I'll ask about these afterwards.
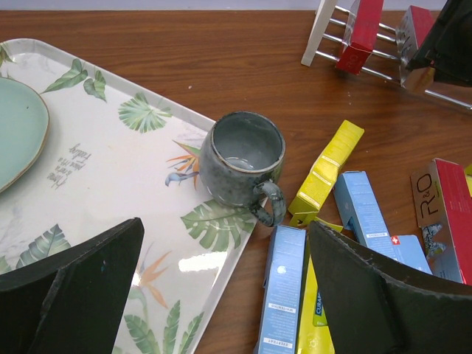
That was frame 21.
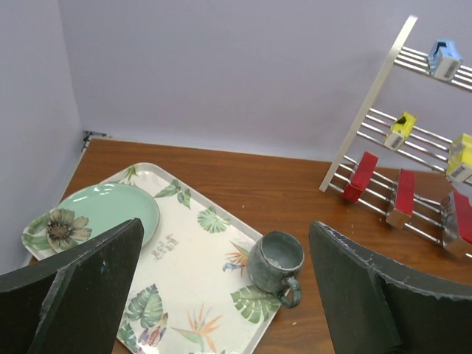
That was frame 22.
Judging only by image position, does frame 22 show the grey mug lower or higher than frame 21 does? lower
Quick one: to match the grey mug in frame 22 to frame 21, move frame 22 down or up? up
